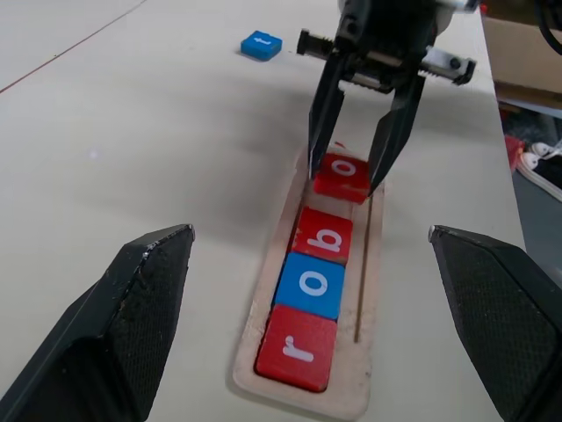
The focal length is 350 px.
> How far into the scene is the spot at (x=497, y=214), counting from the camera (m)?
0.222 m
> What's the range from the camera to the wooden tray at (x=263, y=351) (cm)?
14.1 cm
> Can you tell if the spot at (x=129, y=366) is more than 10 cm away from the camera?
no
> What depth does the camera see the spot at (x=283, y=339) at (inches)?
5.7 in
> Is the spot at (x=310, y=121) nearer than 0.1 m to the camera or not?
no
